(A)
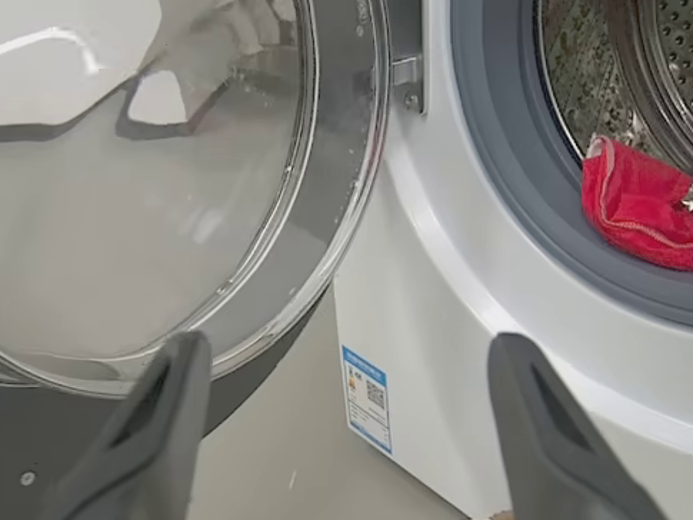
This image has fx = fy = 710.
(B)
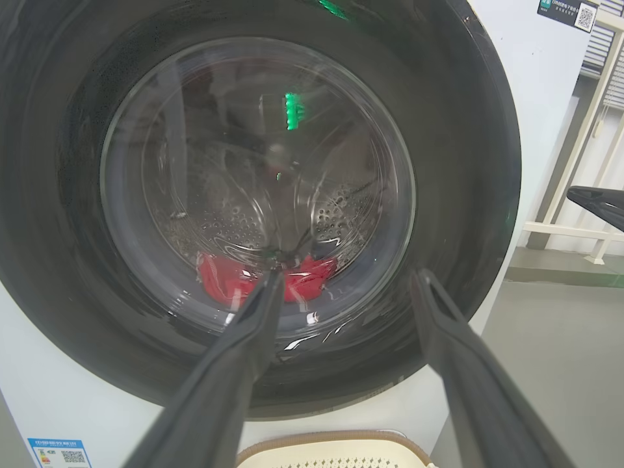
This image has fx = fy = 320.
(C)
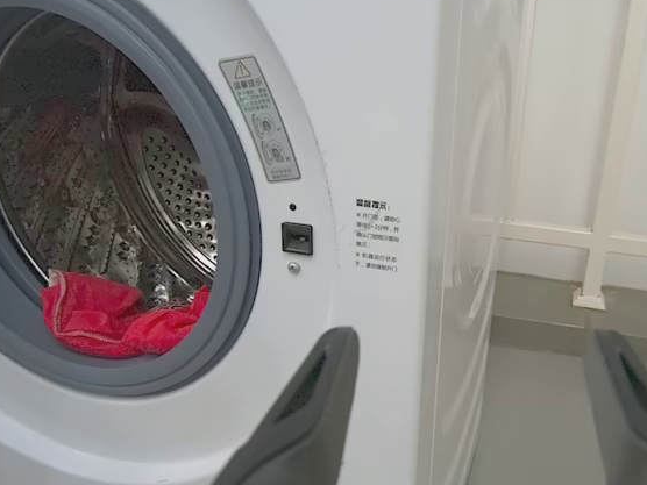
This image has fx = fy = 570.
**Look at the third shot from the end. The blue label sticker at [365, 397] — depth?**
28.2 inches

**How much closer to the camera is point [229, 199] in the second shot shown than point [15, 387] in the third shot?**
7.2 inches

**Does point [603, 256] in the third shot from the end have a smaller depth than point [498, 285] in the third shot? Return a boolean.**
True

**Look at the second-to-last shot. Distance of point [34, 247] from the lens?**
11.5 inches

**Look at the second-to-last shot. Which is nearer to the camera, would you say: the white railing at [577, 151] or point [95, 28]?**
Point [95, 28]

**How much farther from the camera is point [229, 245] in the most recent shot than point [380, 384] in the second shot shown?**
3.0 inches

